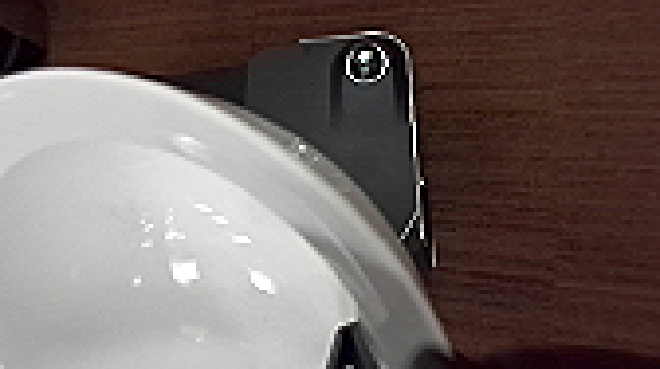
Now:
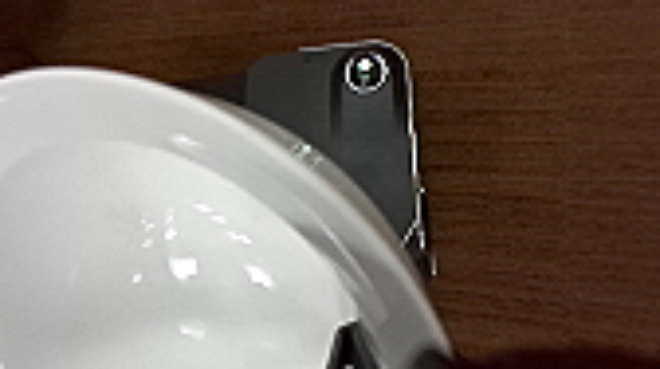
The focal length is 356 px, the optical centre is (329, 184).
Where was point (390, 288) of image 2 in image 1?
moved
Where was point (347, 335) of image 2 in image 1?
on the gripper
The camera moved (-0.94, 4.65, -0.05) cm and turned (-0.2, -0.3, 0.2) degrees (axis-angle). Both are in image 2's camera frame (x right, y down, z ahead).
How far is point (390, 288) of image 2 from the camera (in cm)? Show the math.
Same point in image 1: it moved, so can't triangulate
Estimated depth ≈ 12.4 cm
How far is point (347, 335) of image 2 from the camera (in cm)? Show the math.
Same point in image 1: it moves with the camera, so can't triangulate
Estimated depth ≈ 12.2 cm
